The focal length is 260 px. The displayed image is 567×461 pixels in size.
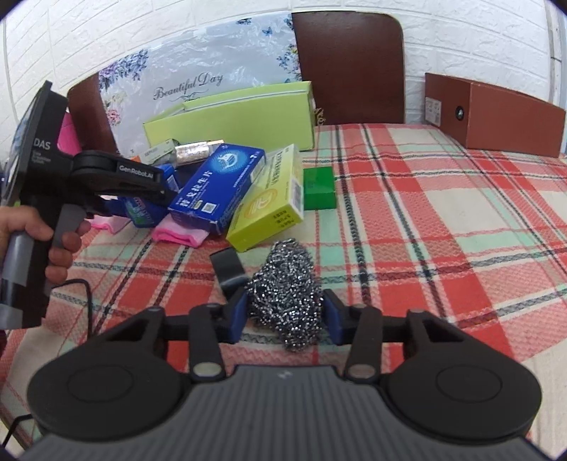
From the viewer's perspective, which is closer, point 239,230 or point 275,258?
point 275,258

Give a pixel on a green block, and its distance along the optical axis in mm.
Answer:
(319, 190), 259 mm

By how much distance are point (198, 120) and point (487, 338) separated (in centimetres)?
42.9

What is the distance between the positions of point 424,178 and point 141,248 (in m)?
0.334

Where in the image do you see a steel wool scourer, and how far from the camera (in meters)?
[284,277], 0.139 meters

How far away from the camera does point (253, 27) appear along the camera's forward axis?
1.303ft

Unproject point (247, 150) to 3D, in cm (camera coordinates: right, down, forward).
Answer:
(-4.0, -8.6, 27.8)

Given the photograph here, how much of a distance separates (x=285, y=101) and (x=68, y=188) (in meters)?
0.289

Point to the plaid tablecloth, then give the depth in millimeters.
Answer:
[425,231], 216 millimeters

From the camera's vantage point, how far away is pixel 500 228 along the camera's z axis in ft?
0.654

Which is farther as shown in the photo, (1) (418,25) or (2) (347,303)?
(1) (418,25)

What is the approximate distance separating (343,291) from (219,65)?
49.2cm

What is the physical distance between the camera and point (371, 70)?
16.69 inches

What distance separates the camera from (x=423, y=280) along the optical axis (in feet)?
0.566

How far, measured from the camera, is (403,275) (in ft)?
0.590

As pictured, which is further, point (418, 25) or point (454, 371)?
point (418, 25)

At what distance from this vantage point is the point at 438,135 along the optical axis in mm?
385

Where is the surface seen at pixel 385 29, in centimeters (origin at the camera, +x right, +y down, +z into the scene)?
(19.5, -38.4, 37.0)

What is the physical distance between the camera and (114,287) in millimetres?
202

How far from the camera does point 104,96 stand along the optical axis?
0.481 meters
